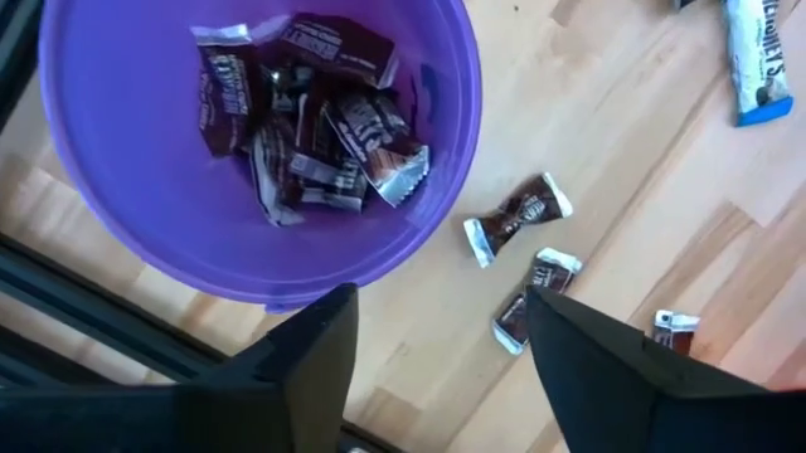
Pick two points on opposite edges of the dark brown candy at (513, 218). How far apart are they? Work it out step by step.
Physical size ~ 6.8 cm
Edges: (471, 245), (559, 191)
Size in pixels = sqrt((559 - 471)**2 + (245 - 191)**2) = 103 px
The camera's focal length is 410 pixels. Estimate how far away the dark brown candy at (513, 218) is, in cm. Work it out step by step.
Distance = focal length * physical size / size in pixels = 410 * 6.8 / 103 = 27.1 cm
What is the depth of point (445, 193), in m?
0.152
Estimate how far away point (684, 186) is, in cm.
27.9
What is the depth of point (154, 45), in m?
0.168
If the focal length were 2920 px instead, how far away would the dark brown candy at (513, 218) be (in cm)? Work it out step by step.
Distance = focal length * physical size / size in pixels = 2920 * 6.8 / 103 = 192.8 cm
